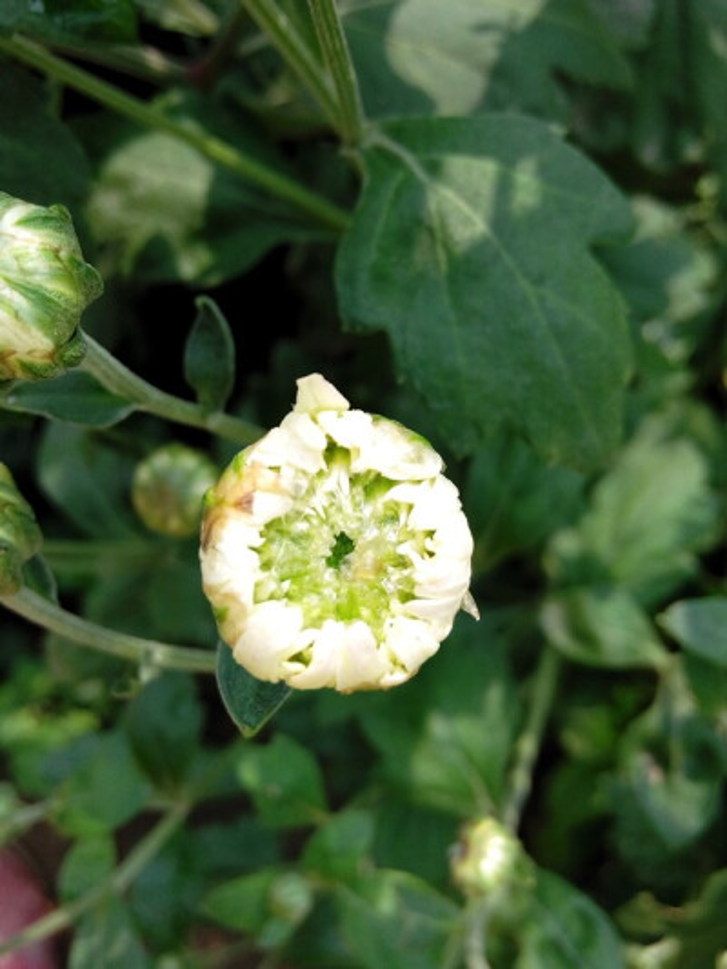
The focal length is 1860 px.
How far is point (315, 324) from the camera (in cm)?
25.1
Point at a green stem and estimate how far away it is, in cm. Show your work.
Location: (162, 399)
Endpoints: (84, 360), (255, 440)
Size in the image = sqrt((255 - 84)**2 + (440 - 360)**2) = 189 px
Physical size ~ 1.7 cm
Depth = focal length * physical size / size in the image = 1860 * 1.7 / 189 = 16.7 cm
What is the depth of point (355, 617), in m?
0.151
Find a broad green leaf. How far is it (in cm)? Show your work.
Location: (491, 280)
Endpoints: (411, 120), (586, 466)
Size in the image = sqrt((586 - 411)**2 + (466 - 120)**2) = 388 px
Physical size ~ 4.0 cm
Depth = focal length * physical size / size in the image = 1860 * 4.0 / 388 = 19.2 cm
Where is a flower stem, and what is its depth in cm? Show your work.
Location: (531, 737)
Endpoints: (509, 828), (553, 649)
Size in the image = sqrt((553 - 509)**2 + (828 - 649)**2) = 184 px
Physical size ~ 2.4 cm
Depth = focal length * physical size / size in the image = 1860 * 2.4 / 184 = 24.3 cm
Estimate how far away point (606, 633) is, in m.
0.235
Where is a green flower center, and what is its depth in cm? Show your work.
Location: (340, 549)
Endpoints: (304, 620), (388, 479)
Size in the image = sqrt((388 - 304)**2 + (620 - 479)**2) = 164 px
Physical size ~ 1.4 cm
Depth = focal length * physical size / size in the image = 1860 * 1.4 / 164 = 15.9 cm
